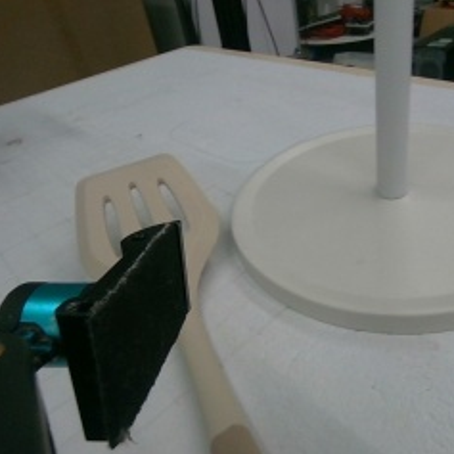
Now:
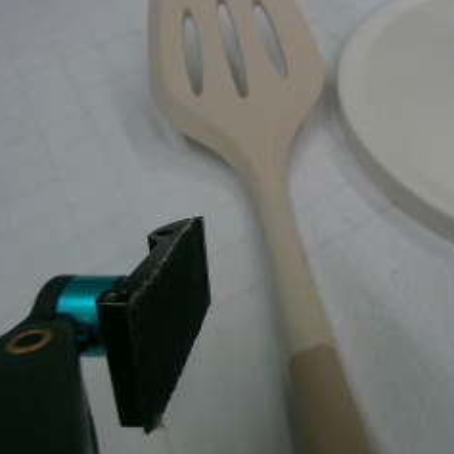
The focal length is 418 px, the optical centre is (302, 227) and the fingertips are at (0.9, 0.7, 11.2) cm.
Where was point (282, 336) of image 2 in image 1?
[204, 432]
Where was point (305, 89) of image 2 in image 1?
[206, 235]
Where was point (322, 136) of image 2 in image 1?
[227, 270]
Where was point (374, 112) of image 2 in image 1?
[261, 242]
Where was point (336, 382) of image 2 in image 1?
[249, 452]
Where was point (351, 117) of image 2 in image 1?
[244, 250]
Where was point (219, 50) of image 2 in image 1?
[134, 220]
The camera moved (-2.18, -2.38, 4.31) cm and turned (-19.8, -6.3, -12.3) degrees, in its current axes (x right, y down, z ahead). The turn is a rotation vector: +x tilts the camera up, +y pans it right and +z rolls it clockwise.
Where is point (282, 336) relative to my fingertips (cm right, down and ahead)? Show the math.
Match in image 1: (204, 432)
Lens distortion: small
Corrected for the turn = (204, 432) rotated by (19.8, 6.3, 12.3) degrees = (236, 254)
Disparity in y = 254 - 336 = -82 px
Pixels from centre = 254 - 227 = 27 px
Depth = (focal length * move down - pixels from centre * move ahead) / disparity = (418 * (-2.38) - 27 * 4.31) / (-82) = (-994.84 - 116.37) / (-82) = -1111.21 / (-82) = 13.6 cm
Right of the camera = (x - centre x) * depth / focal length = (282 - 302) * 13.6 / 418 = -0.7 cm
Down from the camera = (y - centre y) * depth / focal length = (336 - 227) * 13.6 / 418 = 3.5 cm
Offset = (right, down, depth) - fingertips = (-0.7, 3.5, 13.6) - (0.9, 0.7, 11.2) = (-1.6, 2.8, 2.4) cm
Between the fingers? no
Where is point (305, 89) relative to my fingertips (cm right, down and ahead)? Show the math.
Match in image 1: (206, 235)
Lens distortion: small
Corrected for the turn = (206, 235) rotated by (19.8, 6.3, 12.3) degrees = (266, 71)
Disparity in x = 266 - 305 = -39 px
Pixels from centre = 266 - 302 = -36 px
Depth = (focal length * move right - pixels from centre * move ahead) / disparity = (418 * (-2.18) - (-36) * 4.31) / (-39) = (-911.24 - (-155.16)) / (-39) = -756.08 / (-39) = 19.4 cm
Right of the camera = (x - centre x) * depth / focal length = (305 - 302) * 19.4 / 418 = 0.1 cm
Down from the camera = (y - centre y) * depth / focal length = (89 - 227) * 19.4 / 418 = -6.4 cm
Offset = (right, down, depth) - fingertips = (0.1, -6.4, 19.4) - (0.9, 0.7, 11.2) = (-0.8, -7.1, 8.2) cm
Between the fingers? no
